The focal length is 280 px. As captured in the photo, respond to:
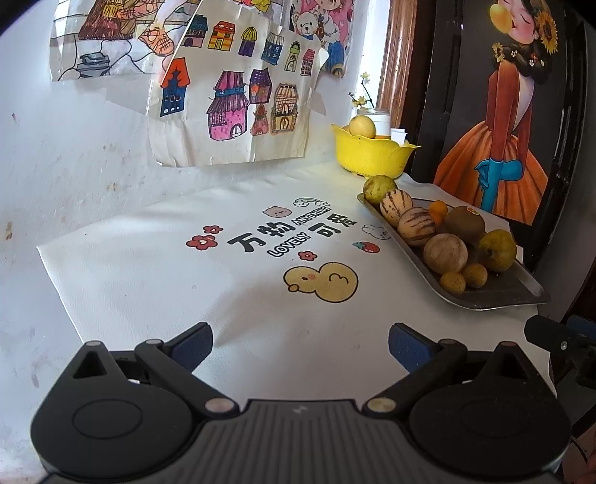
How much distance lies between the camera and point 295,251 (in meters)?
0.28

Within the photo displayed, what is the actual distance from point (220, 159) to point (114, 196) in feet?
0.55

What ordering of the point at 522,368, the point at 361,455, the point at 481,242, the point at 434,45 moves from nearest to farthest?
the point at 361,455, the point at 522,368, the point at 481,242, the point at 434,45

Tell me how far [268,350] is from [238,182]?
0.34 m

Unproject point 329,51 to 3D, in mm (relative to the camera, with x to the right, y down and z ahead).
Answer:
(66, -462, 492)

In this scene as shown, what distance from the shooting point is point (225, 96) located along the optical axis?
34.8cm

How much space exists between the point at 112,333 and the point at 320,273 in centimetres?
17.9

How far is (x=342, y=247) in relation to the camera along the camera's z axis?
29.8 centimetres

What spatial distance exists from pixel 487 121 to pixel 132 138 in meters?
1.07

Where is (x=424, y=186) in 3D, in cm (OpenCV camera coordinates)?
(31.3, -17.8, 62.9)

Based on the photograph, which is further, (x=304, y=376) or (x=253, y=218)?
(x=253, y=218)

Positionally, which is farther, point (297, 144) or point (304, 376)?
point (297, 144)

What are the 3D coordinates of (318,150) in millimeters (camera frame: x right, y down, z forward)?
(45, -256, 629)

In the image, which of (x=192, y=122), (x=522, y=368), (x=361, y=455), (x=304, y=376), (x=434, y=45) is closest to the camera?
(x=361, y=455)

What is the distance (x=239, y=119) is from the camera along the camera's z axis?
0.39 metres

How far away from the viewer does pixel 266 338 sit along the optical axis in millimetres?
174

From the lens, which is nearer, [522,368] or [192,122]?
[522,368]

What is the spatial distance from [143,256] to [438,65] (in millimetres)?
989

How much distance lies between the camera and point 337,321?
0.648 ft

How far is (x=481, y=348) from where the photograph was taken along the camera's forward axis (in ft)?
0.60

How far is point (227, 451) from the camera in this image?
4.1 cm

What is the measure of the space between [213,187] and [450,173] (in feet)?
2.77

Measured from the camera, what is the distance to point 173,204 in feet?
1.10
